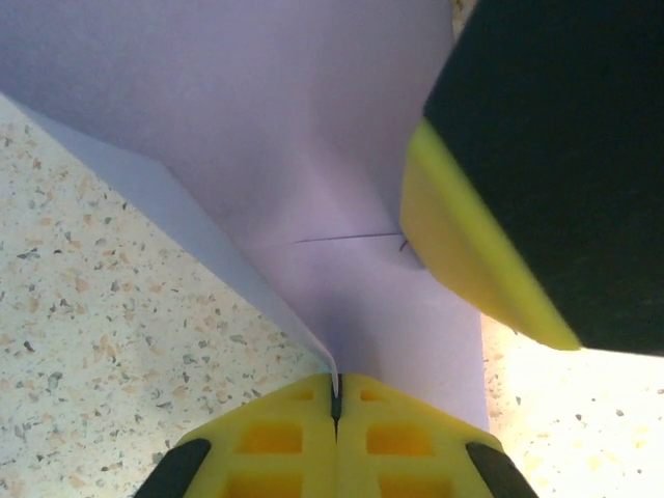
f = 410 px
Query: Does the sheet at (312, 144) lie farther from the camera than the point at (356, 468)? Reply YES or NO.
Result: YES
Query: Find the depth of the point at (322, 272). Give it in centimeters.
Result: 9.8
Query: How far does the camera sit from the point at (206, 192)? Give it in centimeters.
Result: 10.3
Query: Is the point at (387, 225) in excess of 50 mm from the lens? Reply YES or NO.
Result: YES
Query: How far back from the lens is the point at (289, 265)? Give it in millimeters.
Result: 99
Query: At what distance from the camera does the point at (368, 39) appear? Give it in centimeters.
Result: 9.4
